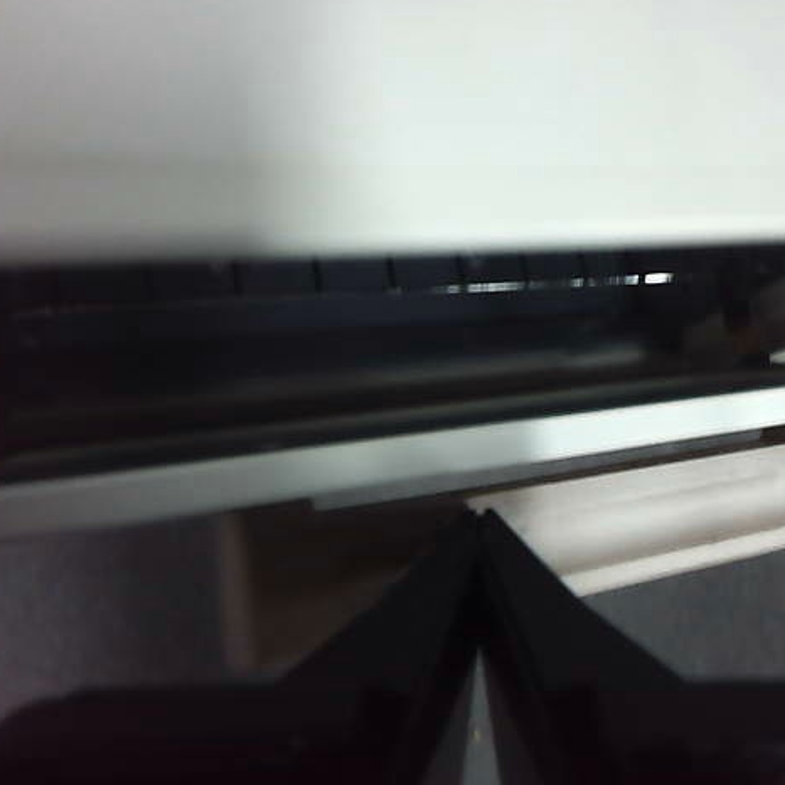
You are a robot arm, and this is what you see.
Prompt: What left-right shift would put the TCP in line with the handle near (666, 519)? Use a full sentence.
Response: To line the gripper up with the handle near (666, 519), it needs to move 4.3 cm right.

Prompt: Along the gripper's pointing direction, would the handle near (666, 519) lie beyond a 2.2 cm advance?
Response: Yes.

